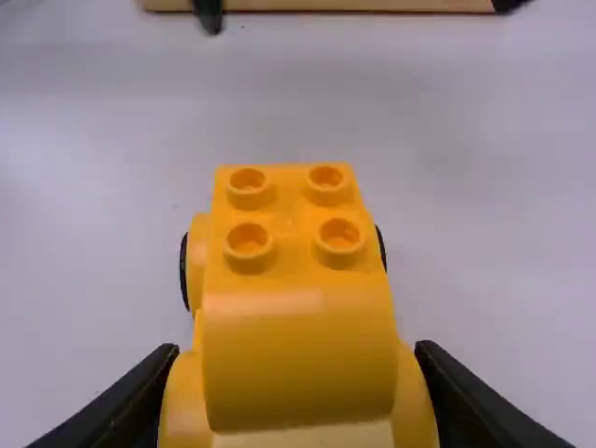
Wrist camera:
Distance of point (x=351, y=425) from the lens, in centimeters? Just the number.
6.7

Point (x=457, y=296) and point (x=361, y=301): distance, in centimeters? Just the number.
8.4

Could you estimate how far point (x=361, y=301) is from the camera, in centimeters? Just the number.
6.6

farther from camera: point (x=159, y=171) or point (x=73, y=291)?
point (x=159, y=171)

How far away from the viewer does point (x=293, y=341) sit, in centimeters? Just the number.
6.2

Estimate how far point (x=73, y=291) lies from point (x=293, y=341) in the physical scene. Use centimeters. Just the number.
11.0

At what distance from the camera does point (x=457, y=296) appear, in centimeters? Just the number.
13.4

